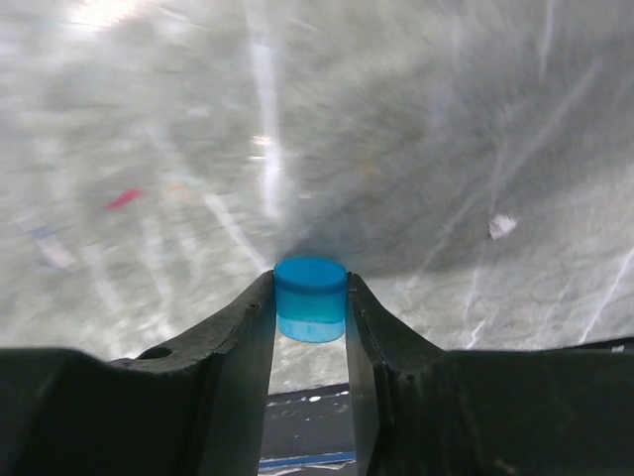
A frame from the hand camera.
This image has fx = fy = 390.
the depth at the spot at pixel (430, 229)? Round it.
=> I'd estimate 14 centimeters.
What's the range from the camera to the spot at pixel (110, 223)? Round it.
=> Roughly 15 centimeters.
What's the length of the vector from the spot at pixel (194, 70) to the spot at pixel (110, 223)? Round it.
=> It comes to 7 centimeters.
